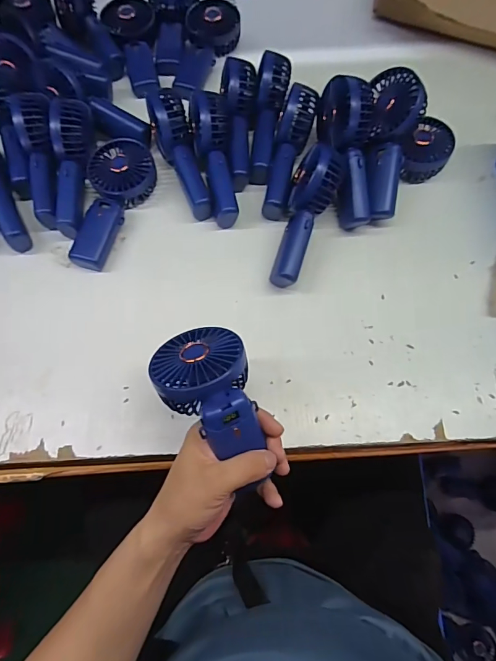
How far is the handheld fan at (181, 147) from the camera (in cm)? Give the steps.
Opposite edges: (160, 89), (199, 221)
True size ≈ 18.3 cm
Size in the image = sqrt((199 - 160)^2 + (221 - 89)^2) = 138 px
Focal length ≈ 410 px
Depth = focal length * true size / size in the image = 410 * 18.3 / 138 = 54.4 cm
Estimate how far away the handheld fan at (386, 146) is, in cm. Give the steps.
Opposite edges: (400, 66), (390, 218)
True size ≈ 18.9 cm
Size in the image = sqrt((400 - 390)^2 + (218 - 66)^2) = 152 px
Depth = focal length * true size / size in the image = 410 * 18.9 / 152 = 51.0 cm
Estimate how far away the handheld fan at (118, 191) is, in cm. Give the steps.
Opposite edges: (145, 145), (71, 261)
True size ≈ 17.8 cm
Size in the image = sqrt((145 - 71)^2 + (261 - 145)^2) = 138 px
Depth = focal length * true size / size in the image = 410 * 17.8 / 138 = 52.9 cm
